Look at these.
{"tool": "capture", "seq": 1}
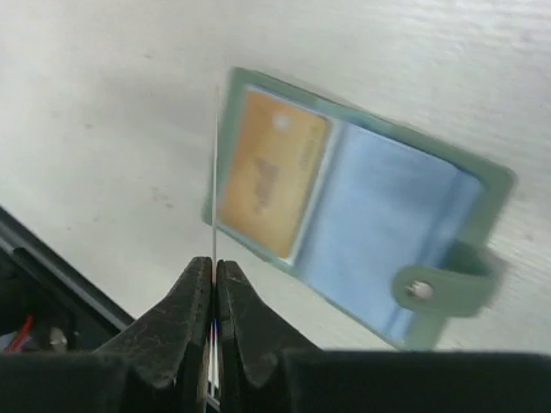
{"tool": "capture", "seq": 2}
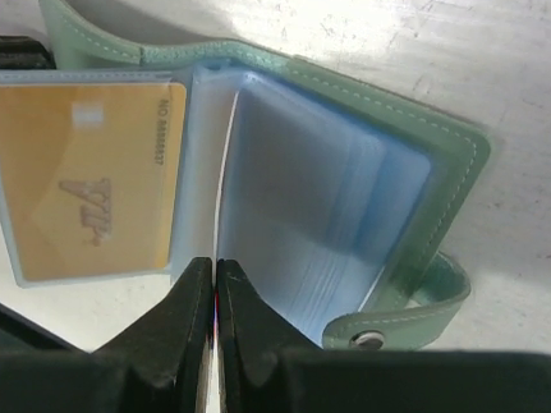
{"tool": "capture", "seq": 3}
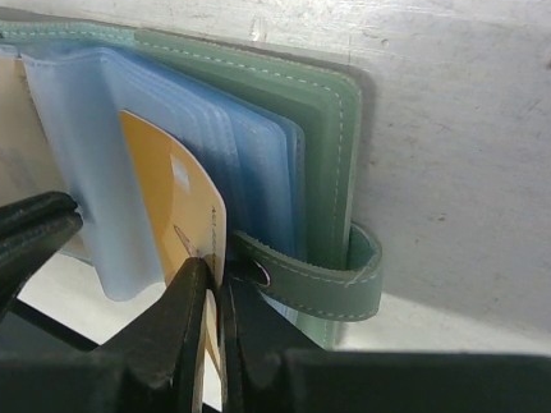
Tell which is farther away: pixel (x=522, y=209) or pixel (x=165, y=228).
pixel (x=165, y=228)
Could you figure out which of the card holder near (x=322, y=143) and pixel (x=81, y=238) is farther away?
pixel (x=81, y=238)
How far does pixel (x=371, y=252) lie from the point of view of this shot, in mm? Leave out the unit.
126
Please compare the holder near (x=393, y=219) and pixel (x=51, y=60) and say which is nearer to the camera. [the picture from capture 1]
holder near (x=393, y=219)
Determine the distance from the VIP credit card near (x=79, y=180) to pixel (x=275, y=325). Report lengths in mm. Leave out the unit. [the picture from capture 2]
94
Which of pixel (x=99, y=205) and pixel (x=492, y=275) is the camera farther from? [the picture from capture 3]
pixel (x=99, y=205)
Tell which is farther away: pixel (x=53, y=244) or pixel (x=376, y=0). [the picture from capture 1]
pixel (x=53, y=244)
